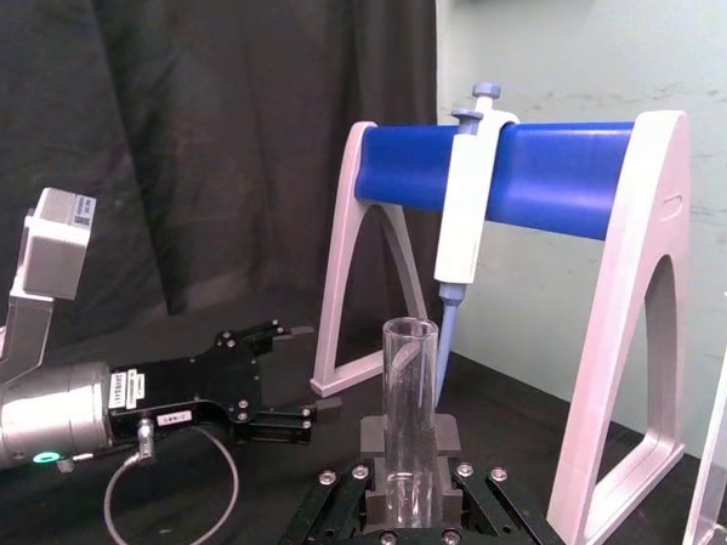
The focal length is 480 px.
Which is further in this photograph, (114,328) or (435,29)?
(435,29)

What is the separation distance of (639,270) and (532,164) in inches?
3.88

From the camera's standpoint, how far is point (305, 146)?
0.789 metres

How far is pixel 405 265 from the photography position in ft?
1.779

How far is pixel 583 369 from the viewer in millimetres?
283

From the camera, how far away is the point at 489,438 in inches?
17.16

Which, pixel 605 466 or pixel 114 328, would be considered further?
pixel 114 328

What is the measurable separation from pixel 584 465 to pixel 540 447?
143 millimetres

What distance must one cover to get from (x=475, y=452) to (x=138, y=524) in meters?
0.277

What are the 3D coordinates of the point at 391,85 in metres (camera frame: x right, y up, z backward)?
(0.047, 0.315, -0.806)

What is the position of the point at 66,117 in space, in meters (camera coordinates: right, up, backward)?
(-0.364, 0.190, -0.588)

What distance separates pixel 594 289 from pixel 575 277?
0.110ft

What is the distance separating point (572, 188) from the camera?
0.962ft

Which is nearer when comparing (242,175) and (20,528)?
(20,528)

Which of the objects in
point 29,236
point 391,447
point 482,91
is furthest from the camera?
point 482,91

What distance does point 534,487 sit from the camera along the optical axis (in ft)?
1.233

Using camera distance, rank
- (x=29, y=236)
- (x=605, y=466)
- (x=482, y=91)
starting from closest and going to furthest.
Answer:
(x=29, y=236) < (x=482, y=91) < (x=605, y=466)

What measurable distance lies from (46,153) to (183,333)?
28.4 cm

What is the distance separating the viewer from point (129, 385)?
12.48 inches

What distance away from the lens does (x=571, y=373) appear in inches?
32.01

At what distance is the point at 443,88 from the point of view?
2.808ft

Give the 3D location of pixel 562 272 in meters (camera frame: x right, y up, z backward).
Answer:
(0.326, 0.000, -0.776)

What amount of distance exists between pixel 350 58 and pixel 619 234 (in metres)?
0.632
